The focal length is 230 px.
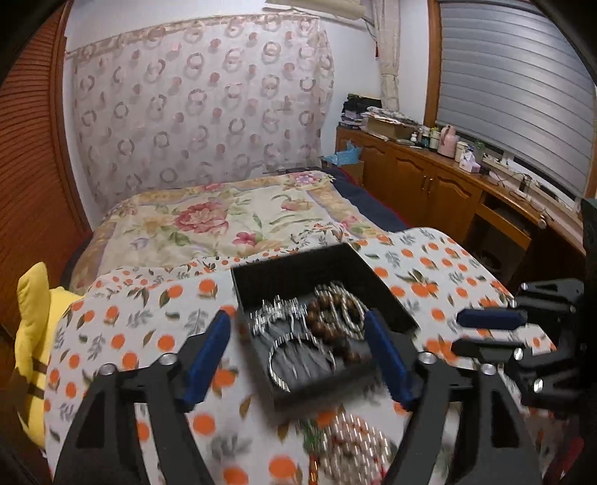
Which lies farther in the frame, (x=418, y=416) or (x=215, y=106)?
(x=215, y=106)

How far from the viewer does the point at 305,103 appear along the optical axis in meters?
1.738

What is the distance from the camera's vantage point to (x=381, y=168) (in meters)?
1.665

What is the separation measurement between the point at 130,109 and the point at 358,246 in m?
1.999

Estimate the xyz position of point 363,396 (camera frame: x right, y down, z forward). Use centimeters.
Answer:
(5.9, 12.7, 17.1)

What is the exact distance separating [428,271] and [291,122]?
1946 millimetres

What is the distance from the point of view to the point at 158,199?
1067mm

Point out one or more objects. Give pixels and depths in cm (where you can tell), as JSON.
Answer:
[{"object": "silver bangle", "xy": [278, 358]}, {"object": "pearly bead necklace", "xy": [355, 448]}, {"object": "brown bead bracelet", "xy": [321, 323]}, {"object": "orange-print tablecloth", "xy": [157, 328], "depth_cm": 21.1}, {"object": "yellow plush toy", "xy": [34, 336]}, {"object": "black open box", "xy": [299, 274], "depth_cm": 24.8}]

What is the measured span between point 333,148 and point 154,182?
1743 millimetres

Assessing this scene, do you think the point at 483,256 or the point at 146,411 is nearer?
the point at 146,411

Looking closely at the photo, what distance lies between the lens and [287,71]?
1516 mm

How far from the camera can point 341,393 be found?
174 mm

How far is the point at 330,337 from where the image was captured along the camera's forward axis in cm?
21.0

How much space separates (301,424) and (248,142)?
6.691ft

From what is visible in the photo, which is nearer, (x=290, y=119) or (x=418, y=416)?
(x=418, y=416)

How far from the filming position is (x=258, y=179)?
131.7 cm

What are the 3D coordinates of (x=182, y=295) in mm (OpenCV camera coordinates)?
(-142, 51, 253)

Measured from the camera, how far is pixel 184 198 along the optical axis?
1117mm
